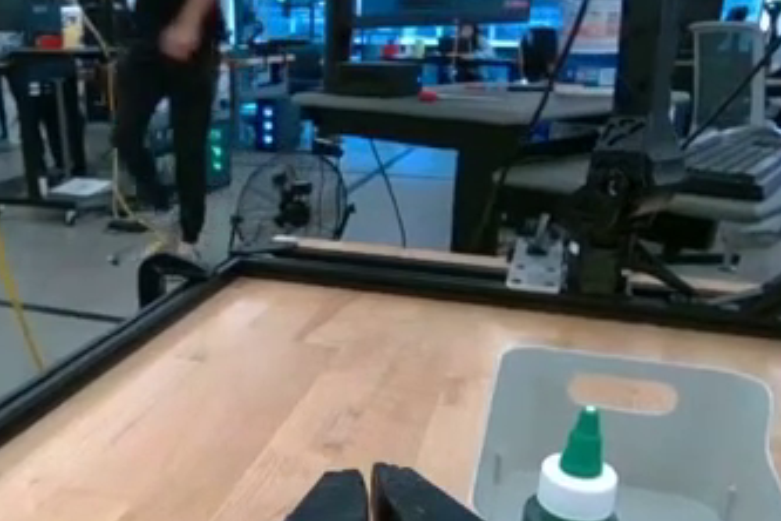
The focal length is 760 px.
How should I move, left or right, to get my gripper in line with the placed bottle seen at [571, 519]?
right
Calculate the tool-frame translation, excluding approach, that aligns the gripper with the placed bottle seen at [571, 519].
right 92 mm, down 98 mm
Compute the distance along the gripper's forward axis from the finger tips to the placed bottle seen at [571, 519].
146 mm
